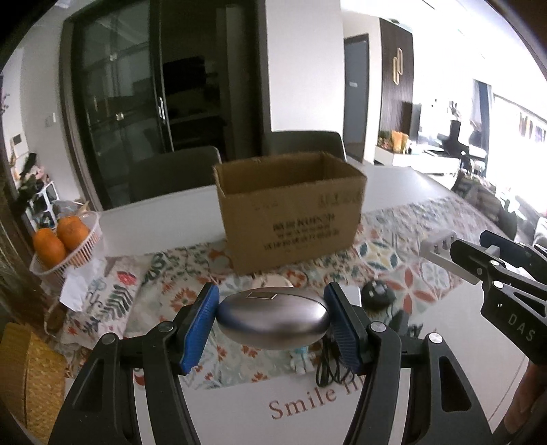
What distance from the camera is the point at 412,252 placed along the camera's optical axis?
1.227ft

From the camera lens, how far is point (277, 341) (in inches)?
3.39

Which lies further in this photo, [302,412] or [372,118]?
[372,118]

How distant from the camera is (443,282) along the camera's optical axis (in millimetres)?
299

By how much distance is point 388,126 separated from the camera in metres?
2.32

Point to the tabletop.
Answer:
(490,368)

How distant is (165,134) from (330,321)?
1583 millimetres

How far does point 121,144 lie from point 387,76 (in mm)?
3030

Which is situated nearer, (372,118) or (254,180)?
(254,180)

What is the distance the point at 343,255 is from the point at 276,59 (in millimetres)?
1373

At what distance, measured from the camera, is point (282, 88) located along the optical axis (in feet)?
3.90

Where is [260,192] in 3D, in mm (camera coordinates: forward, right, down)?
(267, -14, -52)

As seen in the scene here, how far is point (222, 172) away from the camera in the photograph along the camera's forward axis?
371 millimetres

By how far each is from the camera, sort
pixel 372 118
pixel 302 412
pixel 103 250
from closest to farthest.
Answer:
pixel 302 412
pixel 103 250
pixel 372 118

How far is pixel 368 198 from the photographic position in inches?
21.97

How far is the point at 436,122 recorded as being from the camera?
2.33 m

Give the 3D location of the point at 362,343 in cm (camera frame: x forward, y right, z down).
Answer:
(6.4, 3.3, 4.1)

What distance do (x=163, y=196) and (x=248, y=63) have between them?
1.29 metres
